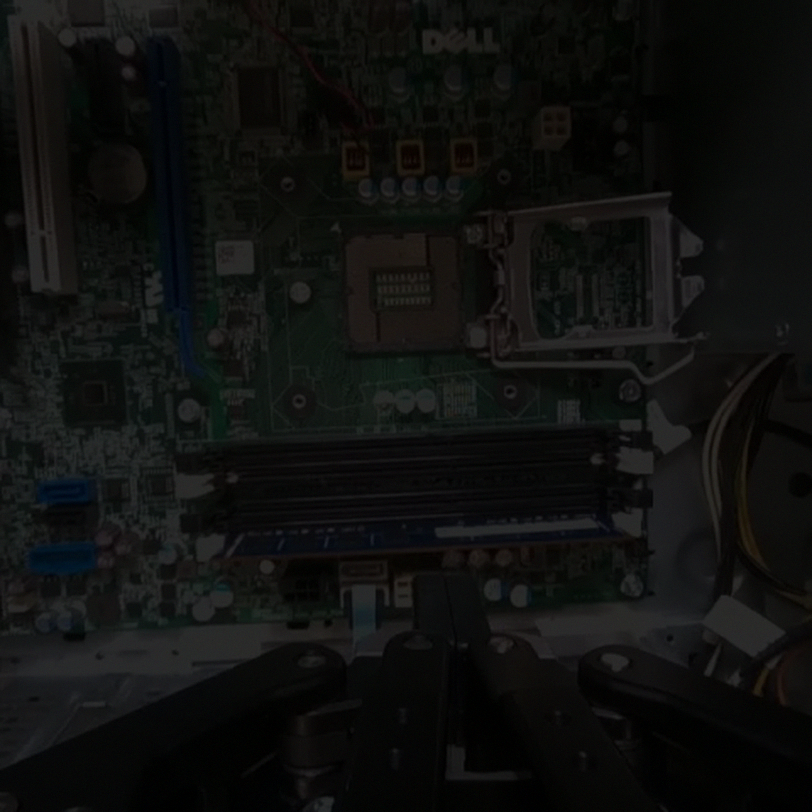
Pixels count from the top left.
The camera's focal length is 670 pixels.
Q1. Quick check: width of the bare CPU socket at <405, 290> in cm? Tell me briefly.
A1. The width across the bare CPU socket at <405, 290> works out to 4.0 cm.

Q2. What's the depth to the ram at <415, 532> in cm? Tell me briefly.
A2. The depth of the ram at <415, 532> is 22.7 cm.

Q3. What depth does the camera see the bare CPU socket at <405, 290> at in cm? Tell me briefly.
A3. The camera is separated from the bare CPU socket at <405, 290> by 23.5 cm.

